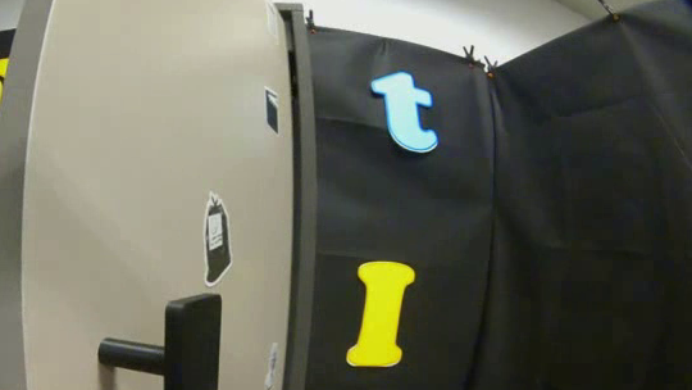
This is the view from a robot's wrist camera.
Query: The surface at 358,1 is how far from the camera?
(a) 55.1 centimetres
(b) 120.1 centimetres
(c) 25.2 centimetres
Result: b
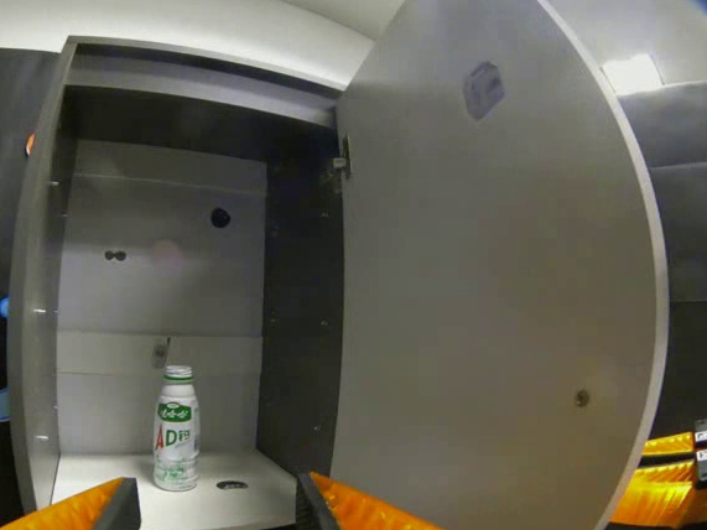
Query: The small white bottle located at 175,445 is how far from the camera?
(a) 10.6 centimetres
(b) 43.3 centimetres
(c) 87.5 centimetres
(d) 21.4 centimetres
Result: b
